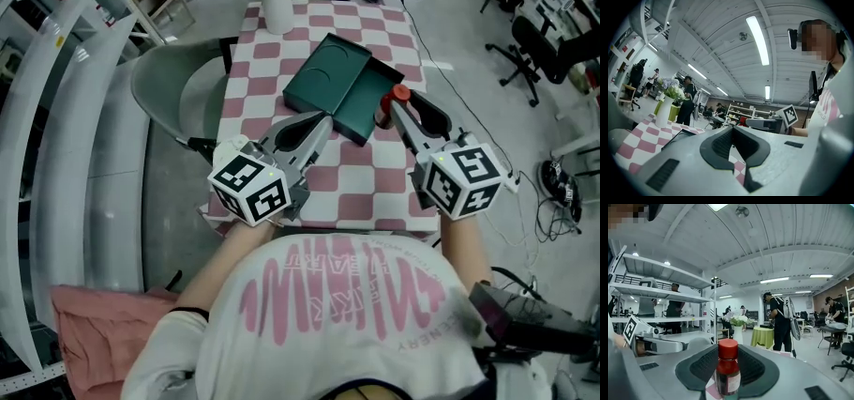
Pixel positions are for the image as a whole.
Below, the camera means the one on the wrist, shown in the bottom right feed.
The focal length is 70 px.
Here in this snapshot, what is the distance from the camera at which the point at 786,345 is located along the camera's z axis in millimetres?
1174

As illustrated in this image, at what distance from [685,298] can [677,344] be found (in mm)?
1455

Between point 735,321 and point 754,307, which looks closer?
point 735,321

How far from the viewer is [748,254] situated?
206.7cm

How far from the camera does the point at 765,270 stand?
2.581 metres

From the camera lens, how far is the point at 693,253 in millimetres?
1889

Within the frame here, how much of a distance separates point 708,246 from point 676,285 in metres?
1.384

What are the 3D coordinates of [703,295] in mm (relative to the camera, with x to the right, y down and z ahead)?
(-830, -218, 2085)

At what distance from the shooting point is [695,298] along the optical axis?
1317 mm

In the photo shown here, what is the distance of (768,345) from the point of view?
1.349m

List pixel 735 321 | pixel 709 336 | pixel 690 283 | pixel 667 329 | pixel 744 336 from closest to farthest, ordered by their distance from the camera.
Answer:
1. pixel 735 321
2. pixel 709 336
3. pixel 690 283
4. pixel 667 329
5. pixel 744 336

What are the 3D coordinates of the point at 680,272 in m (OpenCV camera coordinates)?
(-0.909, -0.553, 1.085)

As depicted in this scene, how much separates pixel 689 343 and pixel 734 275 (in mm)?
3303

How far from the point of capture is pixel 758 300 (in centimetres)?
484.4

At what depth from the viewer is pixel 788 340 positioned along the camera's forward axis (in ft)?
3.801

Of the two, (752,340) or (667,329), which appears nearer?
(752,340)

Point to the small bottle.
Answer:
(727, 375)

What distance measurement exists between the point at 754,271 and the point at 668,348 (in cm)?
342.4
